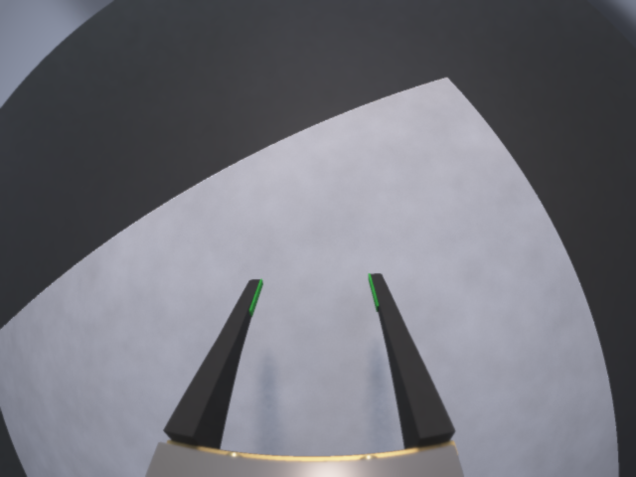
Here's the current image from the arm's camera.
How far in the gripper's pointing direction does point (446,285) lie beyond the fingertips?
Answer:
Around 13 millimeters to go.
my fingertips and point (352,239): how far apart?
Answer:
Around 45 millimeters, I'd say.
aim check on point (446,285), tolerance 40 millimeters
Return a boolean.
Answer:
False
